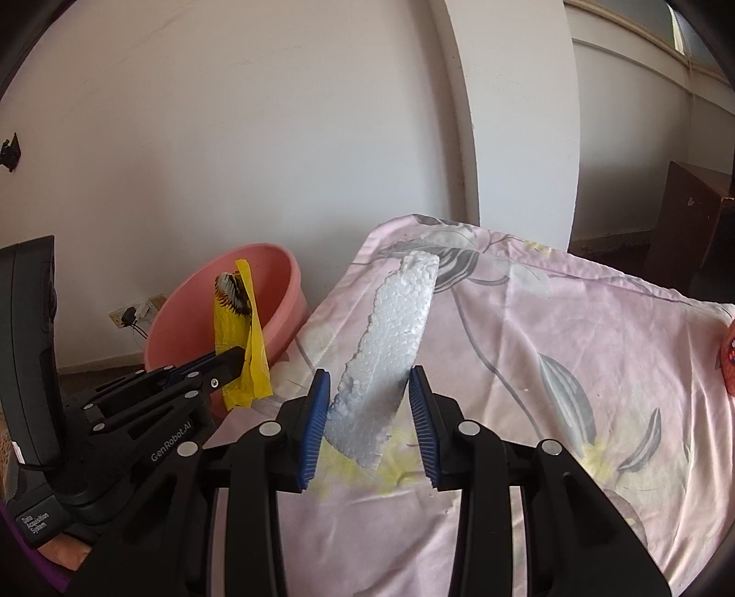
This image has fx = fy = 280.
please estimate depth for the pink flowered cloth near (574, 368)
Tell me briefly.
17.5 cm from the camera.

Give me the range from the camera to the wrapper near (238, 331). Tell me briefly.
17.2 cm or so.

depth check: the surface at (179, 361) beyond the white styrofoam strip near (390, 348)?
yes

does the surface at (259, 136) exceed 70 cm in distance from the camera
no

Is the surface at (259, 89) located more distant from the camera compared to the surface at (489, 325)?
yes

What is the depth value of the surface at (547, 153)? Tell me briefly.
Maybe 44.9 cm.

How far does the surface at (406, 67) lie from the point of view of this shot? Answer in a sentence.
It's 42.8 cm away.

